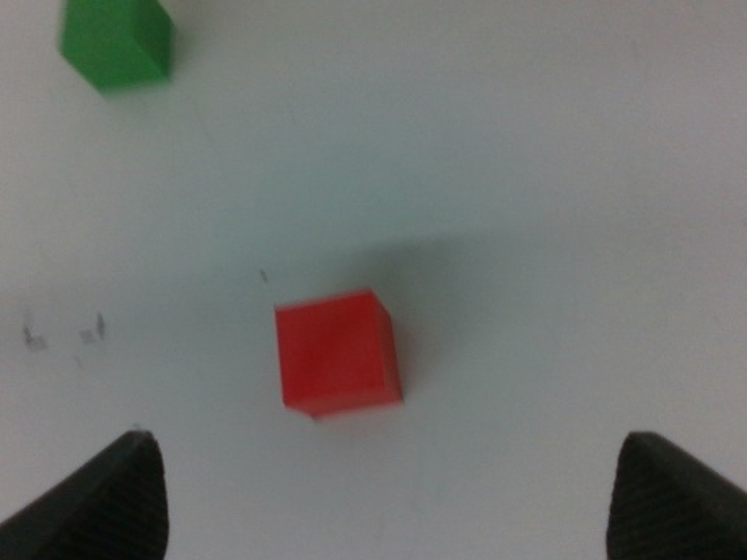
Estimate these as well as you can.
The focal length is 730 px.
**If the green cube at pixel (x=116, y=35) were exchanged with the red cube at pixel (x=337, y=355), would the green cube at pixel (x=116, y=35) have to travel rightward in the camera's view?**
yes

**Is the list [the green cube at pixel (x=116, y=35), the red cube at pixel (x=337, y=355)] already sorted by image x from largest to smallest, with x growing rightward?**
no

